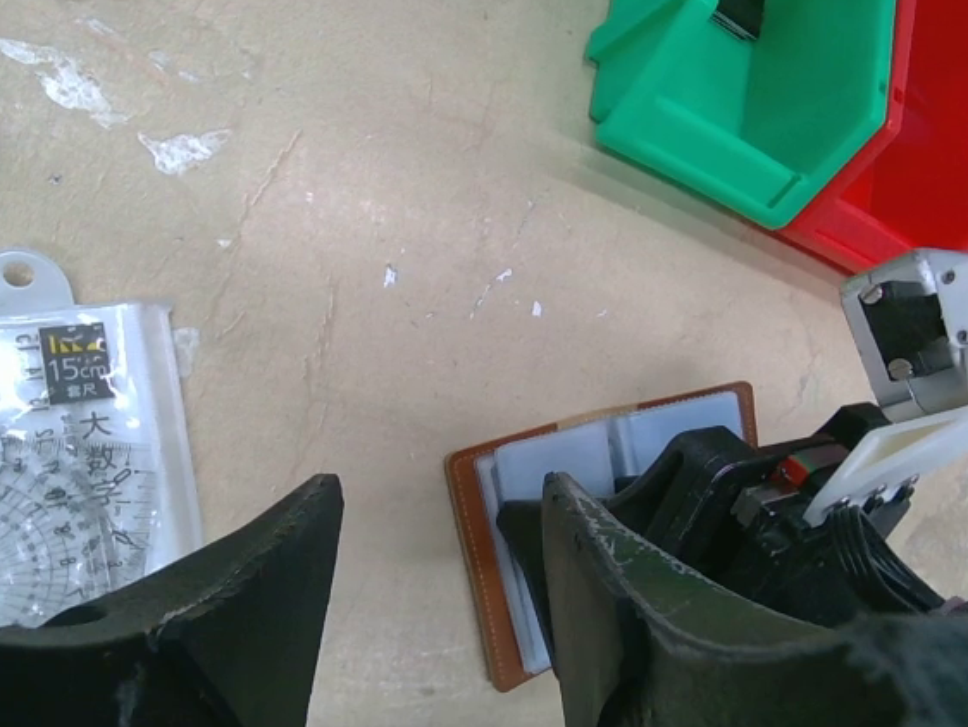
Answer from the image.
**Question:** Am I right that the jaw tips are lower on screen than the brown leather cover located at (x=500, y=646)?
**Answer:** No

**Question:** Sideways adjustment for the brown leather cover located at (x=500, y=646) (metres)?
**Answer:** Right 0.018 m

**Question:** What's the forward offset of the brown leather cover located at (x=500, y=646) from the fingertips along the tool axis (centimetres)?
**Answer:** 2.4 cm

